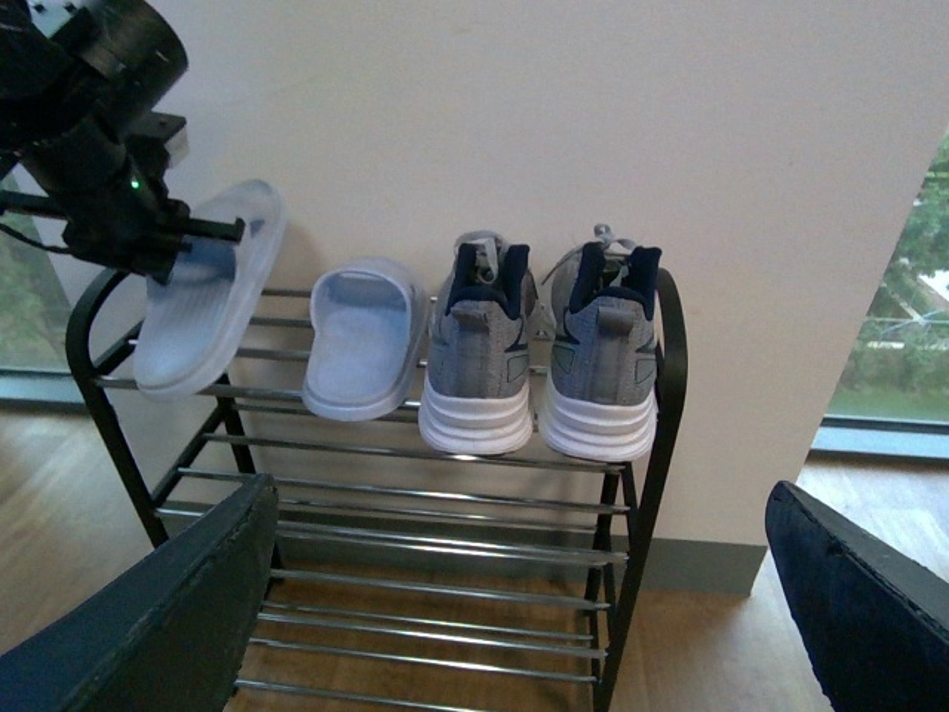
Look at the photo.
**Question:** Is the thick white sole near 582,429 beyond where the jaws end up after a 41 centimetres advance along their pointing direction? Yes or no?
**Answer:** no

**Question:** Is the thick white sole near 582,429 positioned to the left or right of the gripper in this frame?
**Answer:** right

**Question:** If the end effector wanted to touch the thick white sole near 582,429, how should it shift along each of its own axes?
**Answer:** right: 6.2 centimetres, down: 16.6 centimetres, forward: 24.3 centimetres

